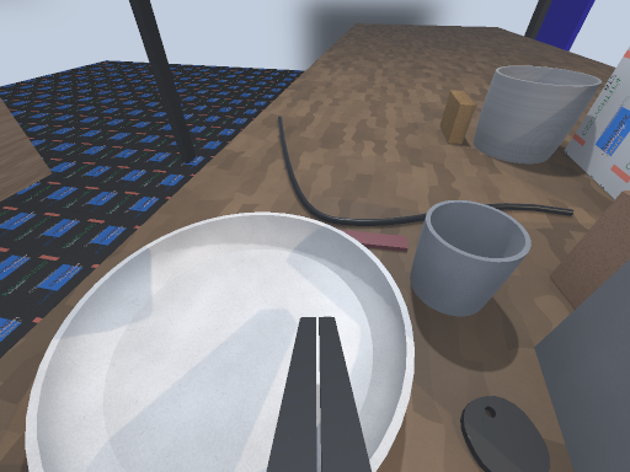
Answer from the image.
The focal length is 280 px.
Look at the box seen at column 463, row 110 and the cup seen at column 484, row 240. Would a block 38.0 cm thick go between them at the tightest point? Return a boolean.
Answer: False
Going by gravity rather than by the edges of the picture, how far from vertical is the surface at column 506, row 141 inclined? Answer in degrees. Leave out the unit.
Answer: 6
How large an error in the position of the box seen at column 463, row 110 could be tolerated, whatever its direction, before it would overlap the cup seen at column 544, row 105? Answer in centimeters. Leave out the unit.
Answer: 0.8
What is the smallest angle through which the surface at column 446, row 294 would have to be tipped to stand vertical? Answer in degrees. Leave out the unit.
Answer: 4
